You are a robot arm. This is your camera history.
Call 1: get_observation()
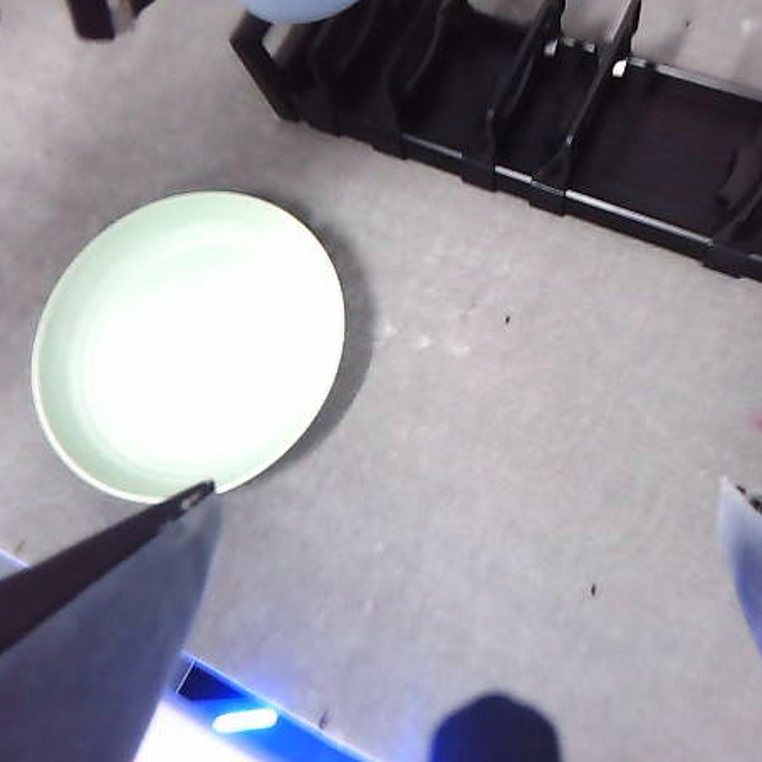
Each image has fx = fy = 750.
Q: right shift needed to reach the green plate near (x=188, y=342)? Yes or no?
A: No
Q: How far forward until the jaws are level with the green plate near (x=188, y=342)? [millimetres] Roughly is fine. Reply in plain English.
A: Still 346 millimetres.
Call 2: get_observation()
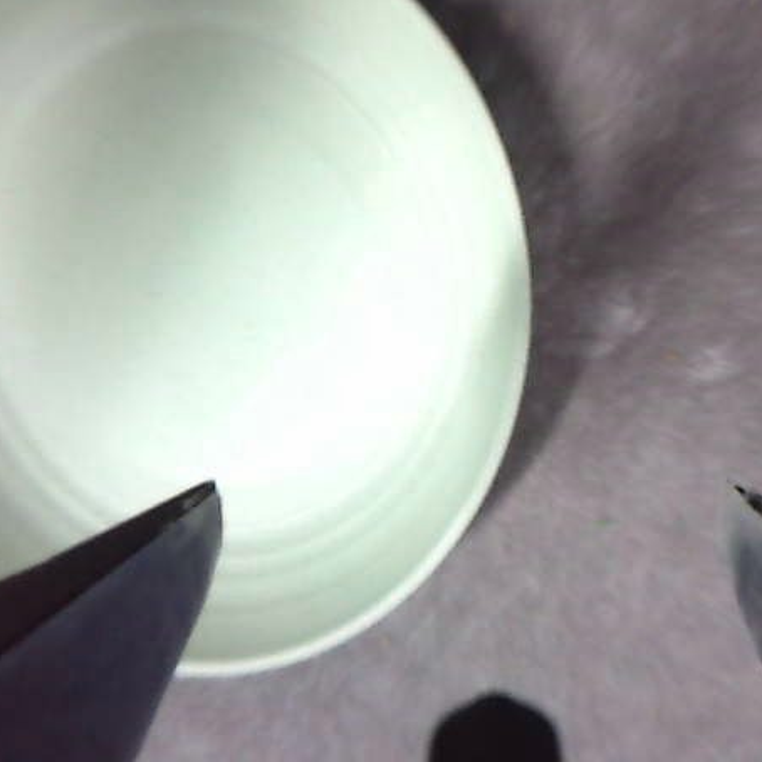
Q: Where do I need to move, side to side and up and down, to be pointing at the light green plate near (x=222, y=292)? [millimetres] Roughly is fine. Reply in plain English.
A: Jog 74 millimetres to the left and 12 millimetres up.
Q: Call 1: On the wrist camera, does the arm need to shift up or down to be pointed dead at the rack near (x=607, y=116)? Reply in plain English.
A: In the picture, up.
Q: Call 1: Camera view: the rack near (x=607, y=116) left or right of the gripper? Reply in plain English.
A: Right, no doubt.
